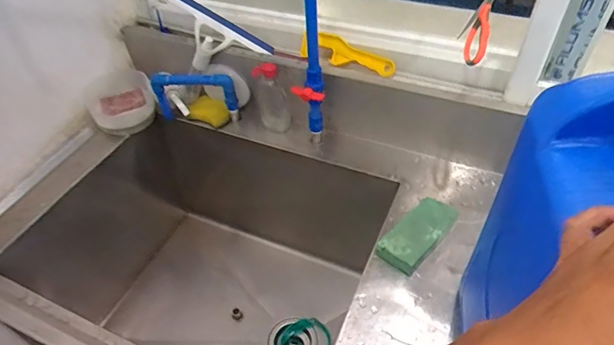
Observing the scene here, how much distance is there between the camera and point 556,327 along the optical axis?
23.8 cm

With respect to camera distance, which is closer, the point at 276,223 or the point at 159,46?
the point at 159,46

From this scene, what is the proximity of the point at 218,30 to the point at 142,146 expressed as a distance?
0.34m

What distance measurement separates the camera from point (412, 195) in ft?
2.71

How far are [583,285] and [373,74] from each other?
0.68 m

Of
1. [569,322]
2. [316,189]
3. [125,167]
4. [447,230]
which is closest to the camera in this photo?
[569,322]

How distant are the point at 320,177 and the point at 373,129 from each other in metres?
0.42

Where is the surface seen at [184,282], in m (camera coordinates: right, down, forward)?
(-0.320, 0.288, 1.138)

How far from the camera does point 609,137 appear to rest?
0.36 meters

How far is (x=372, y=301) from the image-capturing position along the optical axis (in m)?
0.68

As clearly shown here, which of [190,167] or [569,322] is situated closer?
[569,322]

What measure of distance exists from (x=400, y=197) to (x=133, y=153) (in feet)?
2.14

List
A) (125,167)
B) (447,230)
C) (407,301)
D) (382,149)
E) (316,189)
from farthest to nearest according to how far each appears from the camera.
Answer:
(316,189) → (125,167) → (382,149) → (447,230) → (407,301)

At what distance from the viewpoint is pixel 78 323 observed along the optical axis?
0.66m

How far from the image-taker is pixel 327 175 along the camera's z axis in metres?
1.30

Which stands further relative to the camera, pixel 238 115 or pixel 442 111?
pixel 238 115

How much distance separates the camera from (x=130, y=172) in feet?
3.71

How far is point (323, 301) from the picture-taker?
1.07 metres

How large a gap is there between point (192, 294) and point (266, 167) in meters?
0.39

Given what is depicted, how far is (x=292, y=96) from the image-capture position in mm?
932

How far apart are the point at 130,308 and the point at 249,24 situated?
737mm

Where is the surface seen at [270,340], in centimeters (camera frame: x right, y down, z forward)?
(-8.7, 40.0, 104.1)

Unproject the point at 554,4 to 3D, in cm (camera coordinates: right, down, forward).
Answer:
(37.4, -25.4, 66.0)
